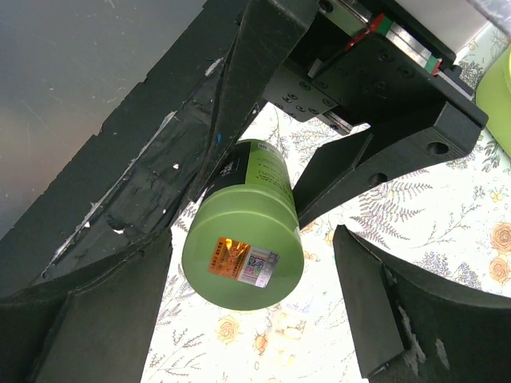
[request] Is the gap between the fingertips and the green pill bottle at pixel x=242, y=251 smaller than 5.5 cm?
[reply] Yes.
